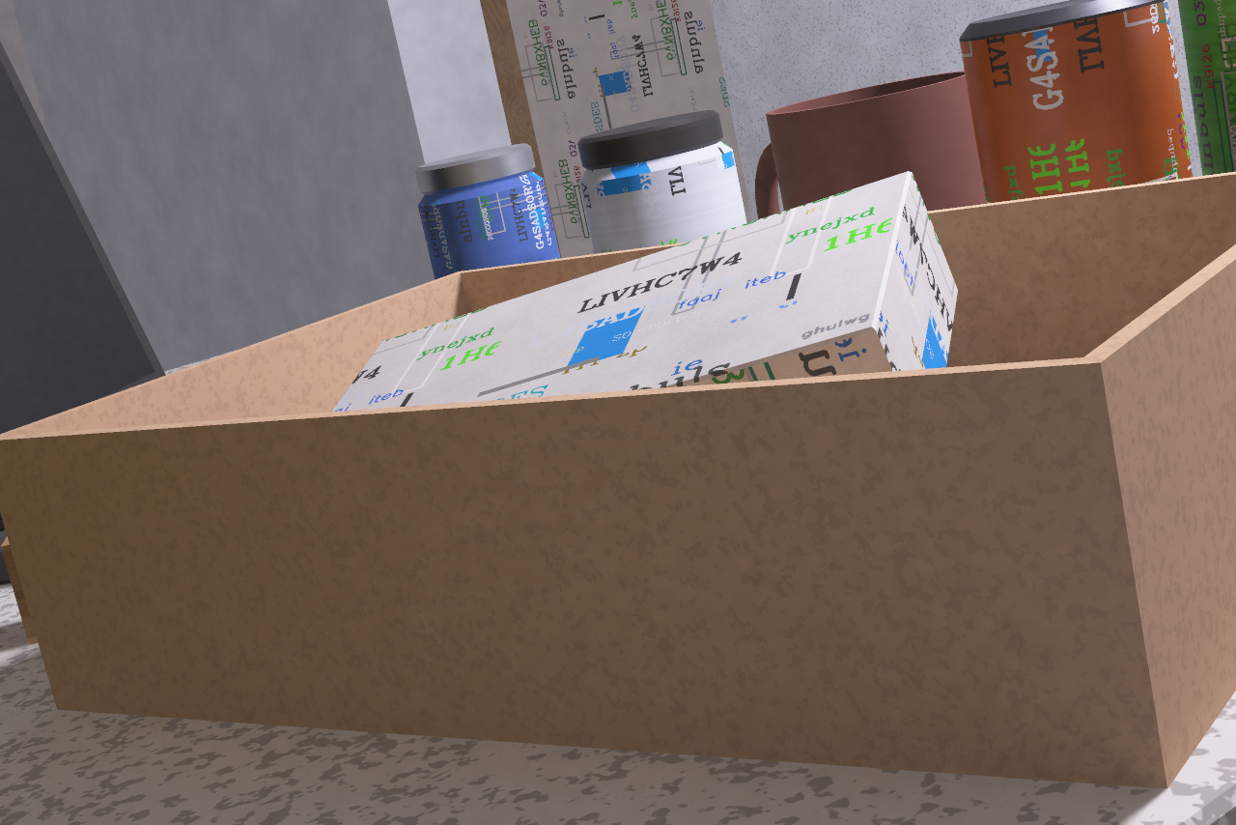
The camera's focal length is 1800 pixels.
How far does point (52, 122) lie from the point of view of this shot? (in centimeters) Digits only.
231.3
Pick the nearer of point (355, 315) and point (923, 241).
point (923, 241)
Quick one: depth of point (1126, 321)? (in centimeters) Digits only.
49.0
closer to camera: point (261, 401) or point (487, 9)?
point (261, 401)
How far apart, point to point, are point (52, 122) and point (261, 401)? (in centimeters) Digits only.
191.5
